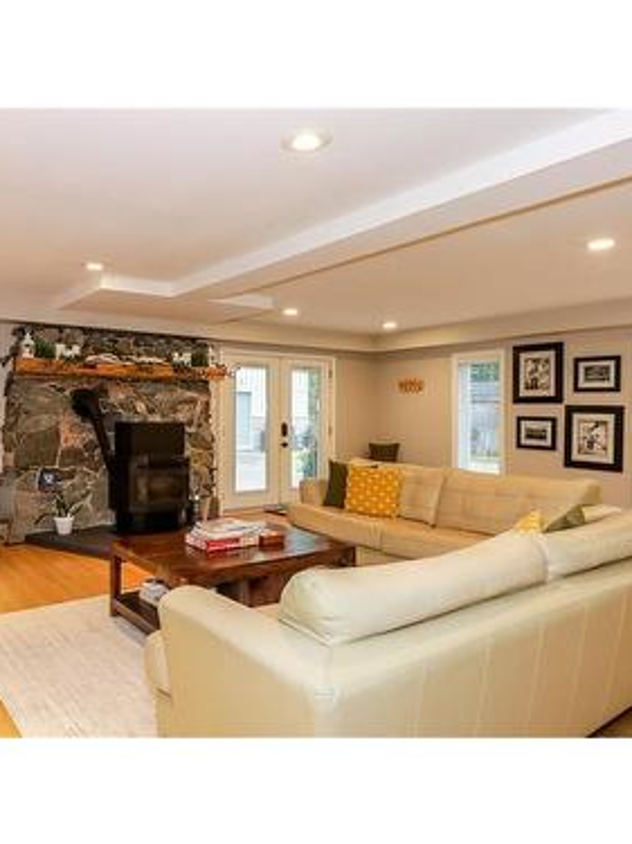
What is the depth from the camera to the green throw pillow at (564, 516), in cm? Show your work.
Opposite edges: (543, 528), (585, 518)
Actual span parallel to the image plane ~ 17.8 cm
Span in the image = sqrt((585 - 543)**2 + (528 - 518)**2) = 43 px
Focal length ~ 600 px
Distance from the camera = focal length * actual span / span in the image = 600 * 17.8 / 43 = 248.4 cm
